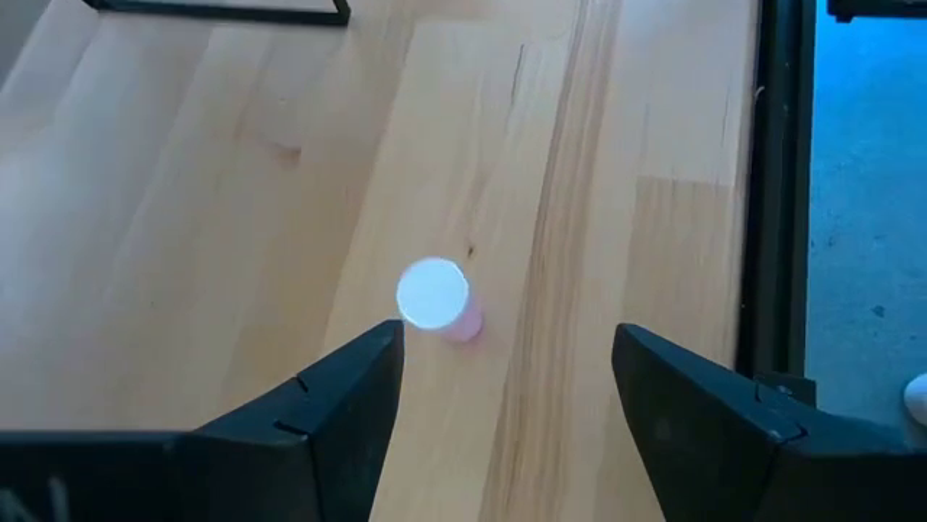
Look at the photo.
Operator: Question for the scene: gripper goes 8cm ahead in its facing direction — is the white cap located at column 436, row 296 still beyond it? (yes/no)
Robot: No
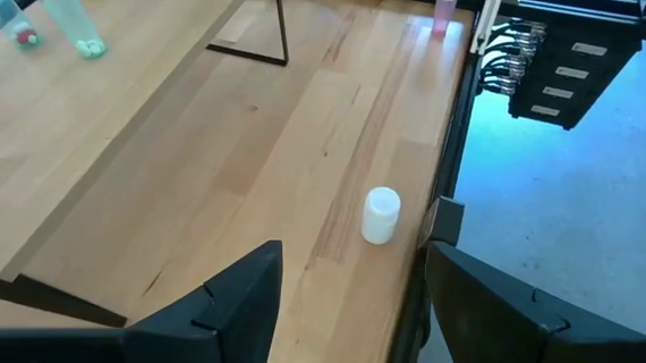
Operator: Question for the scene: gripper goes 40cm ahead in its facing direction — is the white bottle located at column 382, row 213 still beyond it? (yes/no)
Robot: No
